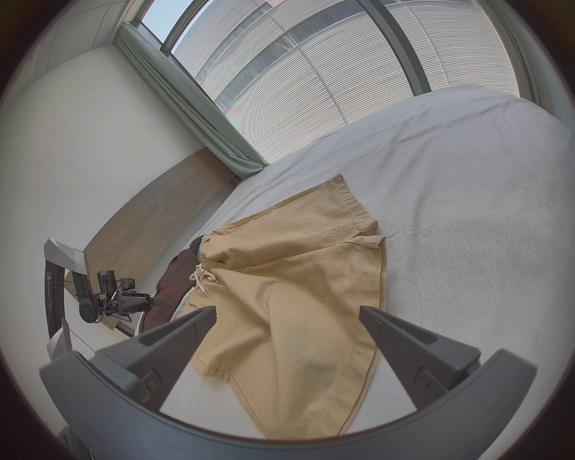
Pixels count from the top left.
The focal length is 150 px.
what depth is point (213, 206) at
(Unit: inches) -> 46.4
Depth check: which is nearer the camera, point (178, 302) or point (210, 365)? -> point (210, 365)
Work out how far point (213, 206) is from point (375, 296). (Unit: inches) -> 50.2
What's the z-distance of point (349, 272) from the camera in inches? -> 5.8
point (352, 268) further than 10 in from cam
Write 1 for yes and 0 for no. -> 0
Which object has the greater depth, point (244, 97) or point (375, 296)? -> point (244, 97)
